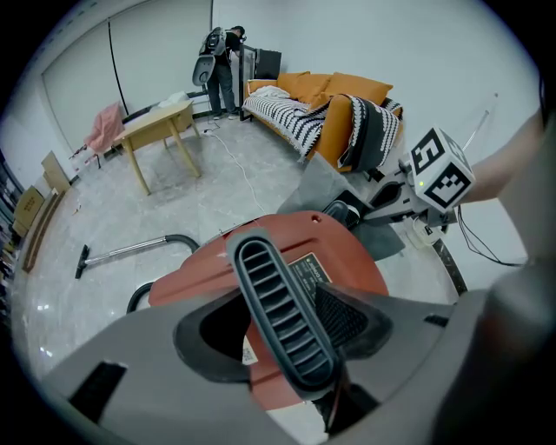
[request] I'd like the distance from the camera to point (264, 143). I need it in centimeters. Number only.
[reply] 118.5
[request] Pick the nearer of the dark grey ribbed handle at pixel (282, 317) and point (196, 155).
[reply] dark grey ribbed handle at pixel (282, 317)
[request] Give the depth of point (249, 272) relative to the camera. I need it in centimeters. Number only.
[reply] 7.7
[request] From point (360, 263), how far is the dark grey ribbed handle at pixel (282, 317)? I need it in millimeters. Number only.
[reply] 91
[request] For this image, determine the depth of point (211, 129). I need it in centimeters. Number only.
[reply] 142.0
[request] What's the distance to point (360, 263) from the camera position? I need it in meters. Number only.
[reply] 0.113
